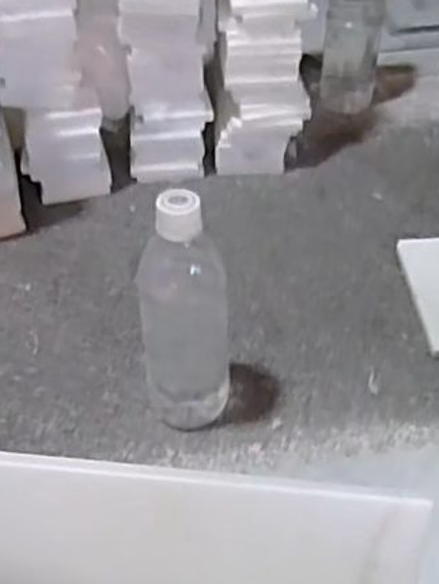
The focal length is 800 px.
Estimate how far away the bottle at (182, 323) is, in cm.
59.7
